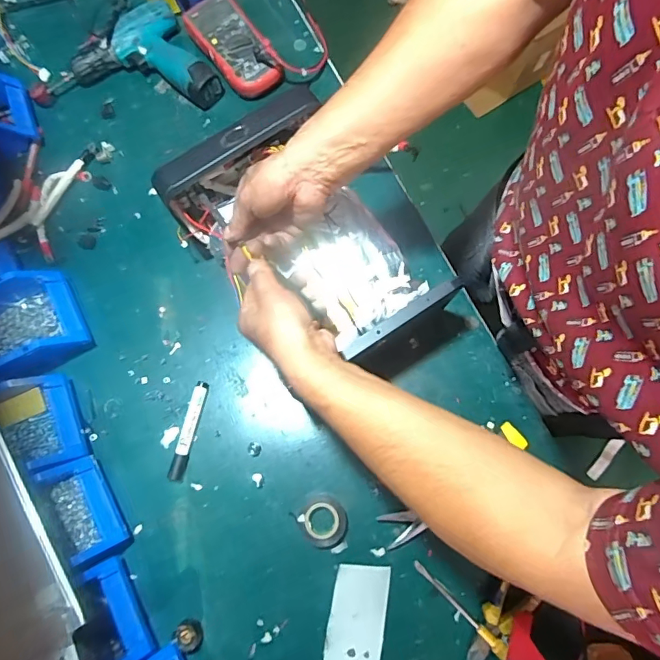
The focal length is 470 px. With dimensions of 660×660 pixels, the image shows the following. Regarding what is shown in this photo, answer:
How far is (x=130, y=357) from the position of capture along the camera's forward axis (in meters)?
0.64

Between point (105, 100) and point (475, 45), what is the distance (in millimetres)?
631

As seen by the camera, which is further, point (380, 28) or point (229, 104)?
point (380, 28)

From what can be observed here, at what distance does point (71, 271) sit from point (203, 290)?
7.69 inches

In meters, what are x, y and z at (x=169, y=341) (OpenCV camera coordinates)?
(-0.224, 0.016, 0.652)

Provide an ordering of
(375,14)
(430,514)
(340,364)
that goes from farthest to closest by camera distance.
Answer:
(375,14), (340,364), (430,514)

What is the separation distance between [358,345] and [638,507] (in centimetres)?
29.4

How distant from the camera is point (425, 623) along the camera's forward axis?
56.5cm

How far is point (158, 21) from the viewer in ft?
2.38

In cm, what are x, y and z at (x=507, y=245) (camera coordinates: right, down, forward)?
(16.7, -7.9, 44.0)

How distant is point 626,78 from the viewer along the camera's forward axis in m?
0.23

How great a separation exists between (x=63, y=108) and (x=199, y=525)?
668 mm

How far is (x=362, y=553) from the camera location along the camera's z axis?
582mm

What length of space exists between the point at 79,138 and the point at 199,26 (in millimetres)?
255

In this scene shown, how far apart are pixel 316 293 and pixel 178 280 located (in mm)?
240

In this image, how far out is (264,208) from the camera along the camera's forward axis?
1.553ft

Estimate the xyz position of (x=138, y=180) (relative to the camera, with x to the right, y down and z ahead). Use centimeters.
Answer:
(-29.0, -22.6, 70.9)

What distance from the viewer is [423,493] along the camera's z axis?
1.030ft

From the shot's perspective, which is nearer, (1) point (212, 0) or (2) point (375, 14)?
(1) point (212, 0)

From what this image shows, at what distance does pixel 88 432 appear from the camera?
614mm

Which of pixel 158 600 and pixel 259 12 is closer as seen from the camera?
pixel 158 600

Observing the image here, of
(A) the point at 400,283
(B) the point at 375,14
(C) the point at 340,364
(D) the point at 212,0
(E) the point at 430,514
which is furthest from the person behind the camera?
(B) the point at 375,14

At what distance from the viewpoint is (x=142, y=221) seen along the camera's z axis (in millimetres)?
699
